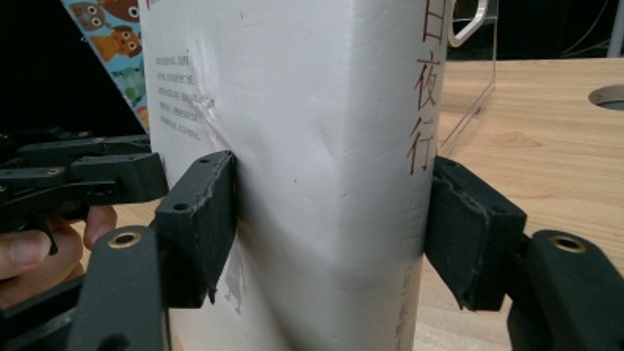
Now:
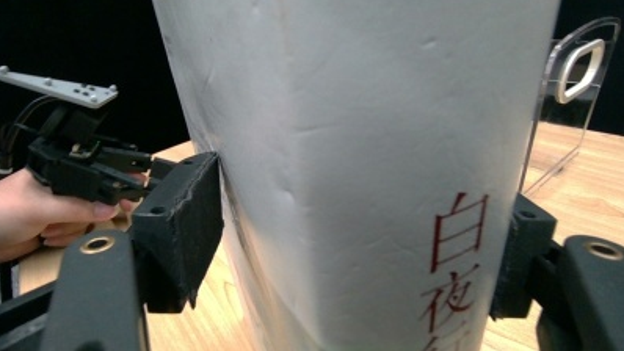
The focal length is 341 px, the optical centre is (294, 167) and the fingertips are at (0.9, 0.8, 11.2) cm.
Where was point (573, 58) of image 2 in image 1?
out of view
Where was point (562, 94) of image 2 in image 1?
[452, 38]
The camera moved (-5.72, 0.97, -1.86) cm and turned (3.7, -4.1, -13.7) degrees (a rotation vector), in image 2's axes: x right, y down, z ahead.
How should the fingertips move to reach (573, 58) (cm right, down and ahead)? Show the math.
In image 1: out of view, so can't triangulate
Depth ~ 25.1 cm
Right of the camera ~ 20.7 cm
Down from the camera ~ -8.1 cm
From the fingertips = (right, down, depth) - fingertips = (20.7, -8.1, 25.1) - (0.9, 0.8, 11.2) = (19.8, -8.9, 13.9) cm
Between the fingers? no
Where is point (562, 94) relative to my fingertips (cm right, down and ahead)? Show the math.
In image 1: (452, 38)
Lens distortion: small
Without the rotation = (452, 38) rotated by (-3.7, 4.1, 13.7) degrees = (504, 102)
Parallax in x = 504 - 562 = -58 px
Pixels from centre = 504 - 294 = 210 px
Depth = (focal length * move right - pixels from centre * move ahead) / parallax = (341 * (-5.72) - 210 * (-1.86)) / (-58) = (-1950.52 - (-390.6)) / (-58) = -1559.92 / (-58) = 26.9 cm
Right of the camera ~ 21.3 cm
Down from the camera ~ -5.8 cm
From the fingertips = (right, down, depth) - fingertips = (21.3, -5.8, 26.9) - (0.9, 0.8, 11.2) = (20.4, -6.6, 15.7) cm
Between the fingers? no
